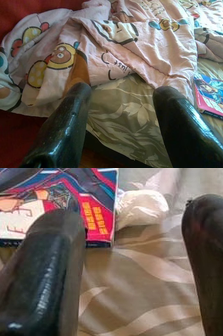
[request] How long would a straight line from the small crumpled white scrap at [141, 210] to pixel [169, 254] be, in mm?
[reply] Somewhere around 44 mm.
[request] Depth of the small crumpled white scrap at [141, 210] from the viewer, in mm?
[reply] Depth: 281 mm.
[request] Pixel [194, 217] and pixel [184, 280]: which one is nearer to the camera?
[reply] Pixel [194, 217], it seems.
[request] Would you say pixel [172, 190] sits under 100 mm away from the camera? True or false?
[reply] false
[request] From where this photo was taken, how far away is pixel [87, 181], in mm?
[reply] It's 307 mm away.
[request] Q: distance between pixel [184, 280] and pixel [194, 217], in mm?
[reply] Just about 199 mm.
[request] What depth would a depth sensor at the camera report for pixel [96, 206], in mm?
[reply] It's about 294 mm away.
[request] Report the depth value at pixel [169, 254]. I need it in mm.
[reply] About 288 mm.
